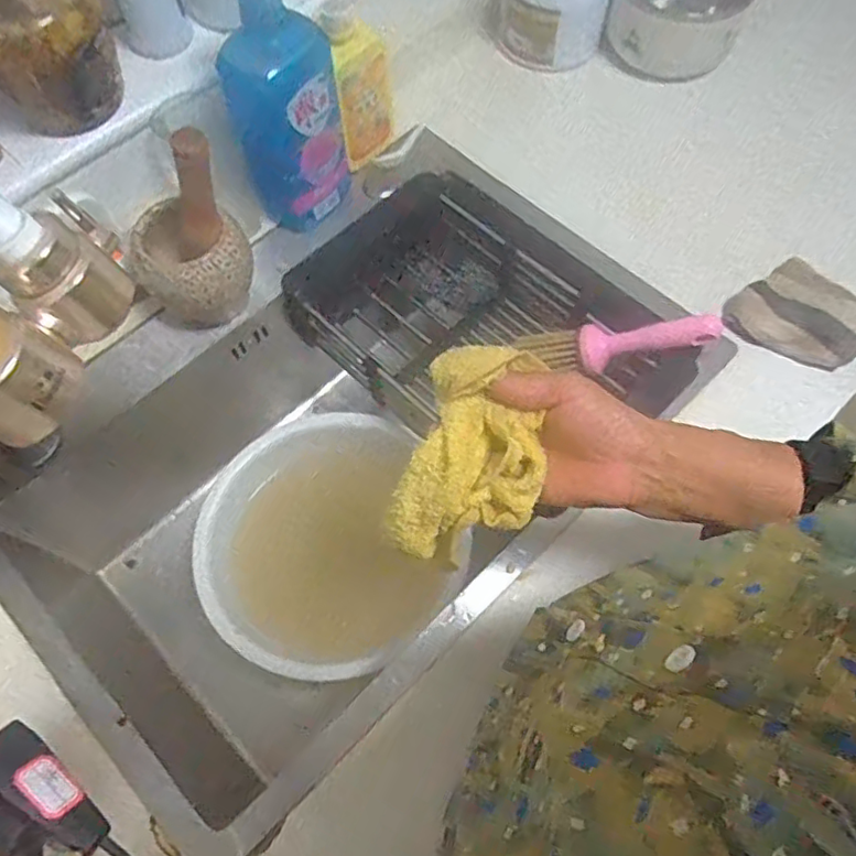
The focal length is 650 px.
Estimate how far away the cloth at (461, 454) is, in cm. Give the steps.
Opposite edges: (493, 345), (428, 559)
Physical size ~ 13.7 cm
Size in the image = sqrt((493 - 428)**2 + (559 - 345)**2) = 224 px
Distance from the camera = focal length * physical size / size in the image = 650 * 13.7 / 224 = 39.8 cm
